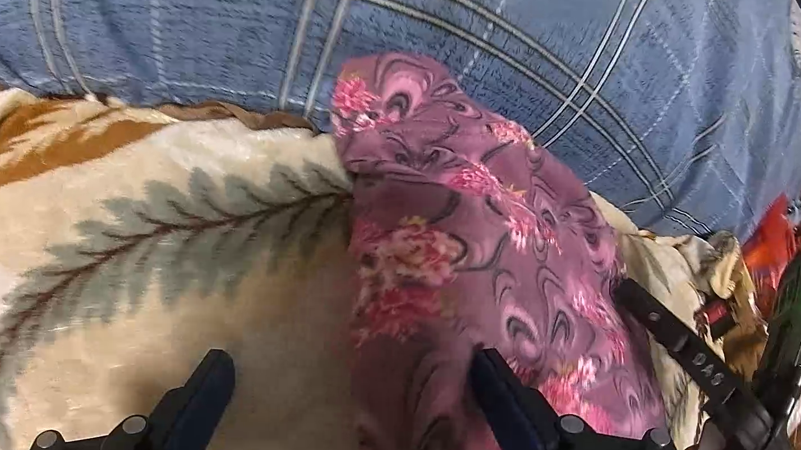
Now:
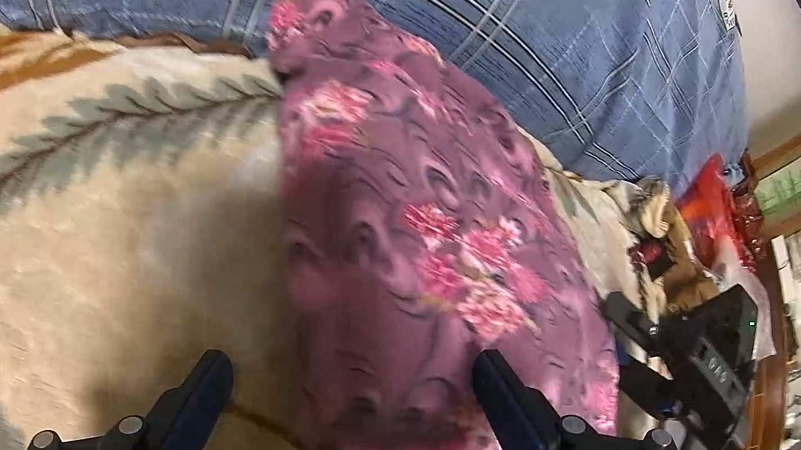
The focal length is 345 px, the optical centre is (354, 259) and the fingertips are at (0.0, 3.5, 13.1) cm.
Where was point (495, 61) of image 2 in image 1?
[584, 135]
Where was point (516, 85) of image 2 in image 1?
[604, 157]
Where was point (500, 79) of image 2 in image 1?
[588, 152]
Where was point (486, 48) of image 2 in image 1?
[576, 121]
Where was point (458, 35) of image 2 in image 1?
[548, 108]
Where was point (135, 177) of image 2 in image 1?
[188, 316]
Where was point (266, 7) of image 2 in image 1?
[327, 77]
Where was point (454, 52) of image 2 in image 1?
[542, 126]
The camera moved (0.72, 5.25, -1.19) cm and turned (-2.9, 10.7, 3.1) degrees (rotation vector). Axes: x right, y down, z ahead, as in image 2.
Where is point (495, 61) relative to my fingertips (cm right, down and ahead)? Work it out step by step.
In image 1: (584, 135)
Lens distortion: too large to triangulate
Depth: about 23.3 cm
Right of the camera: about 11.6 cm
Down from the camera: about -16.3 cm
Offset = (right, down, depth) - fingertips = (11.6, -16.3, 23.3) - (0.0, 3.5, 13.1) = (11.6, -19.8, 10.2) cm
Is that point where the fingertips would close? no
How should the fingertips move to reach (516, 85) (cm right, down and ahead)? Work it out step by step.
In image 1: (604, 157)
Lens distortion: too large to triangulate
Depth: about 25.4 cm
Right of the camera: about 14.5 cm
Down from the camera: about -15.5 cm
Offset = (right, down, depth) - fingertips = (14.5, -15.5, 25.4) - (0.0, 3.5, 13.1) = (14.5, -19.0, 12.3) cm
Is that point where the fingertips would close? no
